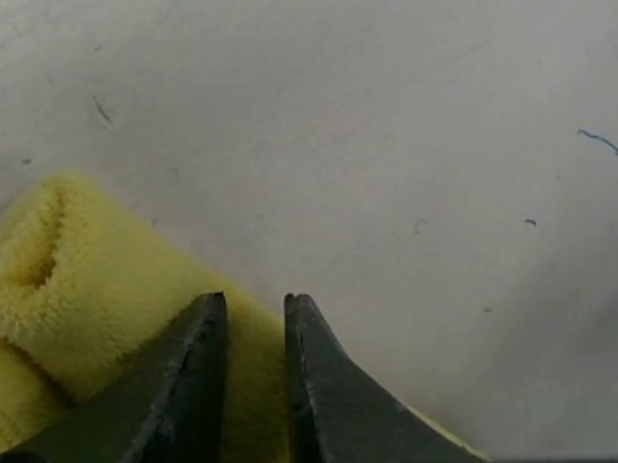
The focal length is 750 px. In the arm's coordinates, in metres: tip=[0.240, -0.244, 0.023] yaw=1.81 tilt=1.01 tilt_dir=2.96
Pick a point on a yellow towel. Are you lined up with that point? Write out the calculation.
Yellow towel: at (75, 282)
Going straight down, the gripper lands at: (246, 303)
Error right in the picture: about -0.039 m
Error up in the picture: about 0.008 m
Picture right, in the arm's axes = (cos(yaw), sin(yaw)) = (cos(1.81), sin(1.81)) = (-0.237, 0.972)
Picture up, in the arm's axes = (-sin(yaw), cos(yaw)) = (-0.972, -0.237)
Move = error right * picture right + error up * picture up = -0.039 * (-0.237, 0.972) + 0.008 * (-0.972, -0.237) = (0.001, -0.040) m
New position = tip + move = (0.240, -0.244) + (0.001, -0.040) = (0.241, -0.284) m
Length of the move = sqrt(0.001^2 + (-0.040)^2) = 0.040 m
Lined up (within 0.02 m)? 0.040 >= 0.02, so no
